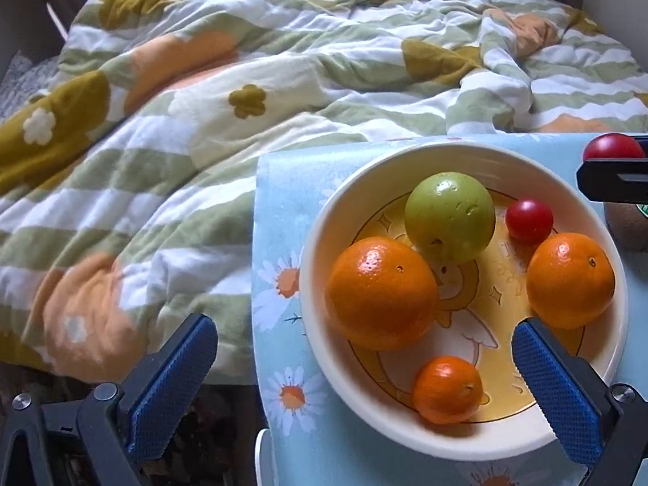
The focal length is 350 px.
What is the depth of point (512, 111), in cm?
50.4
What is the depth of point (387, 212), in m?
0.236
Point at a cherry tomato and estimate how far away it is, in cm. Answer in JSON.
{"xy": [528, 219], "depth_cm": 20.9}
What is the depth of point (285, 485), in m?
0.144
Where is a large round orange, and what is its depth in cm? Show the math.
Pixel: (383, 291)
Edges: (329, 277), (434, 312)
Apparent size = sqrt((434 - 329)**2 + (312 - 277)**2) = 111 px
Physical size ~ 5.3 cm
Depth = focal length * physical size / apparent size = 350 * 5.3 / 111 = 16.7 cm
